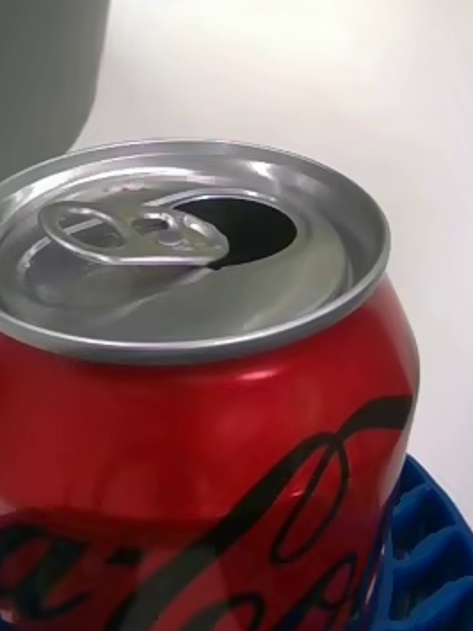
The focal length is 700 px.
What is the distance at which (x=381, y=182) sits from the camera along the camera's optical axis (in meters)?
0.36

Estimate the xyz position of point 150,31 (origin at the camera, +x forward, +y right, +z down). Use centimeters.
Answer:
(36.3, -4.7, -15.5)

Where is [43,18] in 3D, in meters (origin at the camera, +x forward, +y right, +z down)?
(0.214, -0.063, -0.097)

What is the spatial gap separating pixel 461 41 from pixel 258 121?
138 millimetres

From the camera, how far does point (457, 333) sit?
35.1 centimetres

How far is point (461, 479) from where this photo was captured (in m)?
0.33

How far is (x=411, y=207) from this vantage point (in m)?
0.36

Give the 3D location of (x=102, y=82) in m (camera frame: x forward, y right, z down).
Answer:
(0.350, -0.070, -0.122)

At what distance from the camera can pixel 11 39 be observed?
0.691ft

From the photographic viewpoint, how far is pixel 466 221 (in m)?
0.37

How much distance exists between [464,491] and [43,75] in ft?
0.84

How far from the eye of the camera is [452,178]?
0.37 meters

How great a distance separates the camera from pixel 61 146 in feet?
1.04

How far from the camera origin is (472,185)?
37.5 cm

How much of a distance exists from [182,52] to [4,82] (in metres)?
0.16
